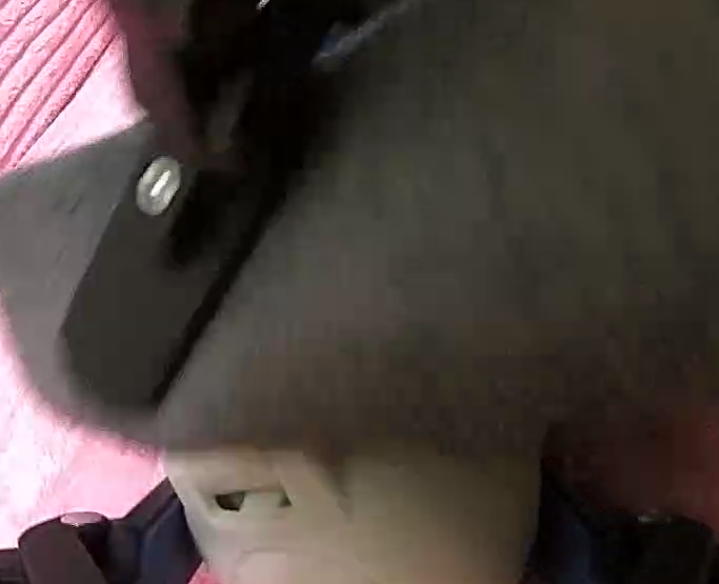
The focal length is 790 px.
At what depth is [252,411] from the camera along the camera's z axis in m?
0.104

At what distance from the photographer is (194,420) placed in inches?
4.25

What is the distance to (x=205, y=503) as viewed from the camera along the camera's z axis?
4.60 inches

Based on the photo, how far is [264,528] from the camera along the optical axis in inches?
4.44

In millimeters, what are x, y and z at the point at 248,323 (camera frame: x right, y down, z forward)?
(-14, 4, 103)

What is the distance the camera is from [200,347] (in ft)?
0.350

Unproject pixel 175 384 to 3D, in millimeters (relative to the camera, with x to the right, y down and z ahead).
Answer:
(-26, 13, 109)

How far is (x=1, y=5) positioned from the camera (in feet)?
1.656

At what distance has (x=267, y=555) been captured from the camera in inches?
4.51

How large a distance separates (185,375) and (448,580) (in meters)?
0.049

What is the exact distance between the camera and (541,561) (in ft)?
0.417

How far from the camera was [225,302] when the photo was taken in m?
0.104

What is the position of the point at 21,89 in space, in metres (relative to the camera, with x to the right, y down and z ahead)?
(-0.236, -0.144, 0.514)
